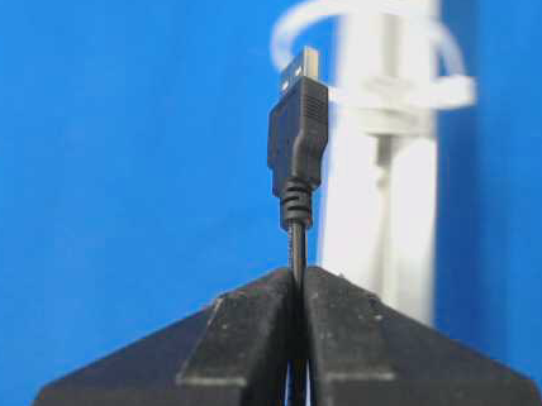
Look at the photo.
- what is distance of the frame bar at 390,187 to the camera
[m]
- about 0.244 meters
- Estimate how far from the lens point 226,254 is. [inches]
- about 10.2 inches
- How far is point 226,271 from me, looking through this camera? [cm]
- about 25.6 centimeters
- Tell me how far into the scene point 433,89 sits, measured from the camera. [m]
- about 0.245 meters
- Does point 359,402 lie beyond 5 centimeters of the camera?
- yes
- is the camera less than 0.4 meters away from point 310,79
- yes
